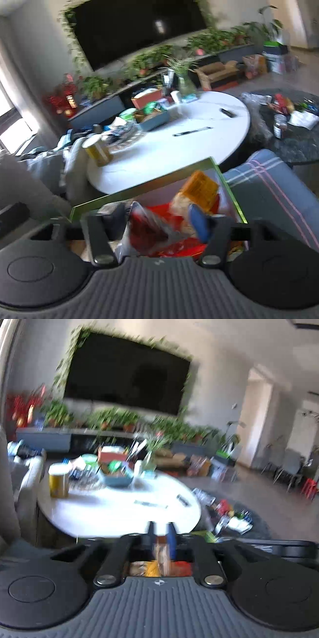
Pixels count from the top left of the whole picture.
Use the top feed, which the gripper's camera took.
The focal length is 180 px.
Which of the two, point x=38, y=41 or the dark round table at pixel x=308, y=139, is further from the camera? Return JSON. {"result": "point x=38, y=41"}
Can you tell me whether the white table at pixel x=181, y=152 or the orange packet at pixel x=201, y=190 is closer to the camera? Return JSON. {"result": "orange packet"}
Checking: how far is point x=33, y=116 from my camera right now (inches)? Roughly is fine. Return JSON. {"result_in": 61}
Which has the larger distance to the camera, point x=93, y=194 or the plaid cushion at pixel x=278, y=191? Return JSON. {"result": "point x=93, y=194"}
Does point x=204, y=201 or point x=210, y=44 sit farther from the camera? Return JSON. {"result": "point x=210, y=44"}
